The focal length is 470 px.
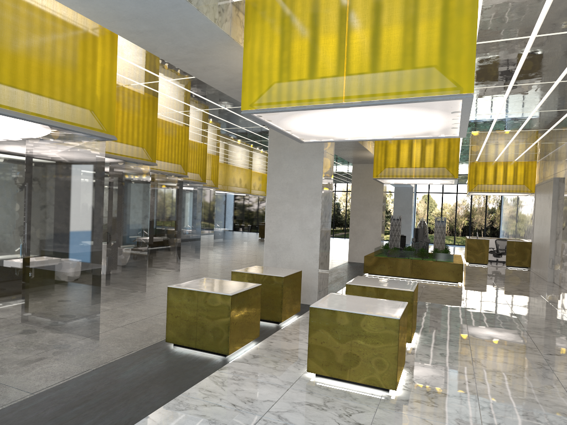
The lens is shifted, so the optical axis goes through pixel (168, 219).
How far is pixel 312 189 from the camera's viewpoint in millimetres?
13389

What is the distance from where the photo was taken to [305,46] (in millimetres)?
6869

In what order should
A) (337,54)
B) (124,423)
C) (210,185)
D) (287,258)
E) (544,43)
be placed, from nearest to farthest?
1. (124,423)
2. (337,54)
3. (544,43)
4. (287,258)
5. (210,185)

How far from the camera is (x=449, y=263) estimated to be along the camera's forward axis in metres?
18.8

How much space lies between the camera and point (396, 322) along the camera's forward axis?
268 inches

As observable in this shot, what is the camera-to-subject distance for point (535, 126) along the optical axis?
16305 millimetres

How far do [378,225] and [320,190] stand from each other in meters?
13.8

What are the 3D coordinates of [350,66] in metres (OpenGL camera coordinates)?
(2.53, 2.13, -6.55)

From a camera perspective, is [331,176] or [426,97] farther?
[331,176]

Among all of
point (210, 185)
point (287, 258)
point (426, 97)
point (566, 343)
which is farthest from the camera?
point (210, 185)

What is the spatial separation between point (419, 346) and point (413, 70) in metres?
5.98

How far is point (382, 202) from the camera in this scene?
82.3 feet

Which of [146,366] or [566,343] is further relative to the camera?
[566,343]

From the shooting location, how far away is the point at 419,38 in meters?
6.11

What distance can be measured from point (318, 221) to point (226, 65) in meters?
6.12

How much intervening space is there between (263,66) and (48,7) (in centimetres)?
350

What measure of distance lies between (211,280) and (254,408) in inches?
144

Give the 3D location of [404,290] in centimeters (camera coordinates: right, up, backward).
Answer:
(471, -142, -944)

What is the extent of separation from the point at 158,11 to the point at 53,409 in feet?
18.2

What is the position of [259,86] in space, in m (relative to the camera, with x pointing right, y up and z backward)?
(1.40, 2.05, -7.23)

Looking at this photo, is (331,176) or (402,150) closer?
(331,176)

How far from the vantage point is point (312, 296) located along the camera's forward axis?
1340 cm

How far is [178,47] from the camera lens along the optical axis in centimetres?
809
